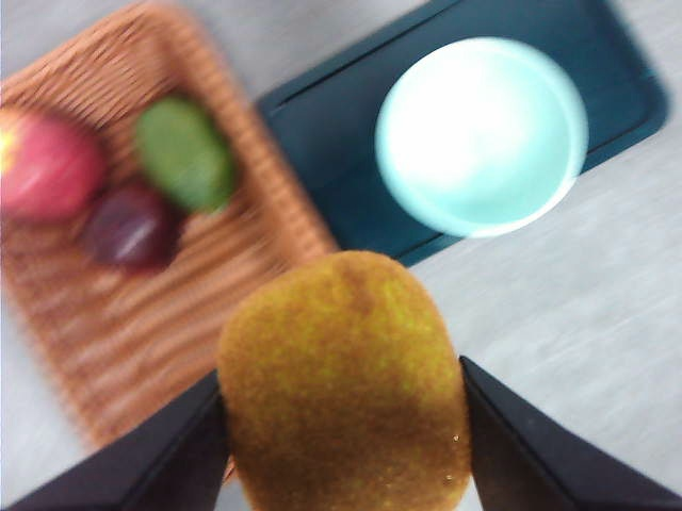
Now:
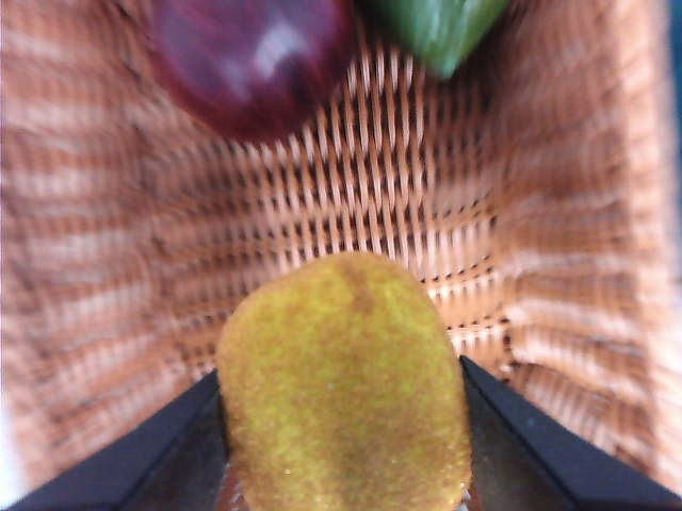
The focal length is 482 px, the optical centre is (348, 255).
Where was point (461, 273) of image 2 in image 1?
hidden
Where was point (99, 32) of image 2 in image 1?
[75, 249]
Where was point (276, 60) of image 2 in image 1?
[144, 236]
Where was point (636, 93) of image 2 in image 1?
[286, 194]
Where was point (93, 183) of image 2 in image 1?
[91, 318]
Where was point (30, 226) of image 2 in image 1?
[67, 344]
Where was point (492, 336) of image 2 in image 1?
hidden
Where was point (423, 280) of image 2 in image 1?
hidden
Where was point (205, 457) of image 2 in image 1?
on the gripper
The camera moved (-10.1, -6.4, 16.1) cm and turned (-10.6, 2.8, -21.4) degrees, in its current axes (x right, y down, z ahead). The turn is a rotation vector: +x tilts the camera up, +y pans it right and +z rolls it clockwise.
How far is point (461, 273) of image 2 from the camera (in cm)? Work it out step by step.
In image 1: hidden, so can't triangulate
Depth ≈ 18.9 cm
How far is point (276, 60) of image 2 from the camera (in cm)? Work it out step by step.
In image 1: (144, 236)
Lens distortion: small
Corrected for the turn = (144, 236) rotated by (10.6, -2.8, 21.4) degrees = (147, 62)
Shift in x = 147 - 276 = -129 px
Pixels from centre = 147 - 348 = -201 px
Depth = (focal length × move right - pixels from centre × move ahead) / shift = (482 × (-10.1) - (-201) × 16.1) / (-129) = (-4868.2 - (-3236.1)) / (-129) = -1632.1 / (-129) = 12.7 cm
